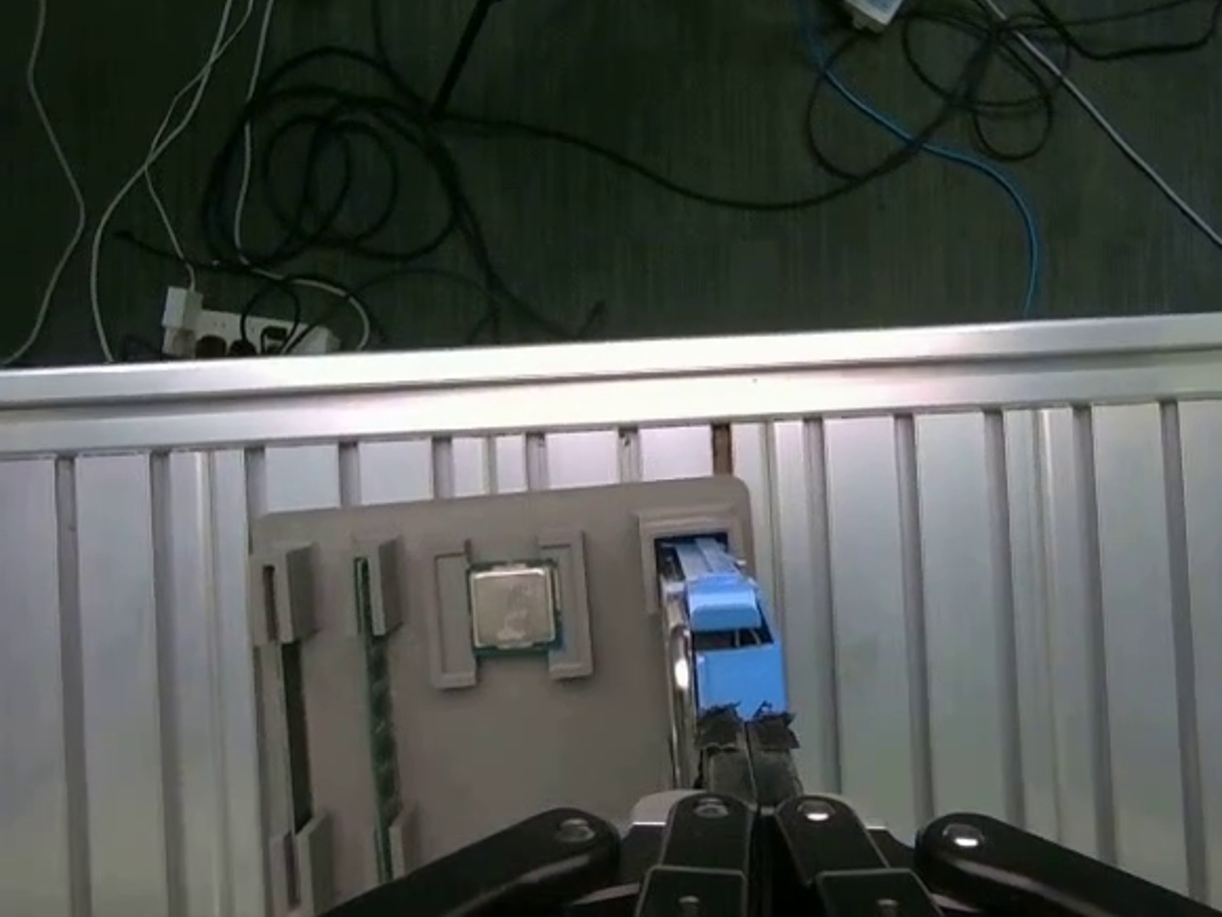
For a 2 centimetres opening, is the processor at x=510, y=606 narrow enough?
no
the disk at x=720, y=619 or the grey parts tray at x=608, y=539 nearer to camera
the disk
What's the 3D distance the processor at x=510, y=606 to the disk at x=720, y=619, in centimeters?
15.9 centimetres
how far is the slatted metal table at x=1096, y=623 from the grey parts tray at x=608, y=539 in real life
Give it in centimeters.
21.5 centimetres
